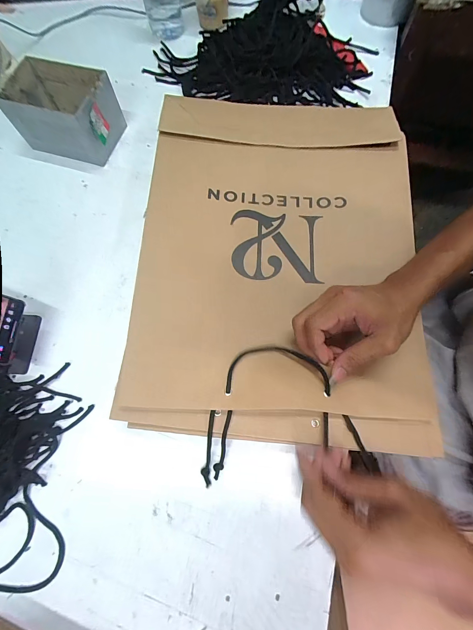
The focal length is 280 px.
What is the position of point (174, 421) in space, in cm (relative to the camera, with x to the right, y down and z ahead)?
(-6.6, 11.4, 30.0)

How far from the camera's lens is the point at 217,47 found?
50.0cm

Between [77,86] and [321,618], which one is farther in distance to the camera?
[77,86]

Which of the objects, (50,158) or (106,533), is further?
(50,158)

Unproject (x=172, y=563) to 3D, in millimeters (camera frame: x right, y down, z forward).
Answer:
(-65, 257, 284)

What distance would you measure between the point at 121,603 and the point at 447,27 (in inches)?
35.17

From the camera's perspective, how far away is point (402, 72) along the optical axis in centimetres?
55.1

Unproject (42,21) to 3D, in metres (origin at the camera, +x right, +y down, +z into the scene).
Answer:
(-0.425, -0.644, 0.637)

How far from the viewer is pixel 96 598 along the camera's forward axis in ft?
0.91

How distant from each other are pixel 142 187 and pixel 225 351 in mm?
310

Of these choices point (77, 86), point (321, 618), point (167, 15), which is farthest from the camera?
point (167, 15)

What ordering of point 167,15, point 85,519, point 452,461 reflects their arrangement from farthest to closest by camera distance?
point 167,15 → point 452,461 → point 85,519

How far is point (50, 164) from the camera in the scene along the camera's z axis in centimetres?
47.7

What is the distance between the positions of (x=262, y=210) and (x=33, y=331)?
1.128 ft

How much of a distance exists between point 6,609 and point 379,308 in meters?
0.47

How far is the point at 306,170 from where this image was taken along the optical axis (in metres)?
0.40

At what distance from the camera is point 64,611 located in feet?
0.90

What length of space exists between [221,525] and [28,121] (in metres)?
0.61

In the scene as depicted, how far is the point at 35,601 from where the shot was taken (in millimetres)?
277

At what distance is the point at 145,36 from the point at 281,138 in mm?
446

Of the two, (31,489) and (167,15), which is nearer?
(31,489)

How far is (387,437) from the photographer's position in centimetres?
29.0

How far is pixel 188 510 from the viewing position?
0.988ft
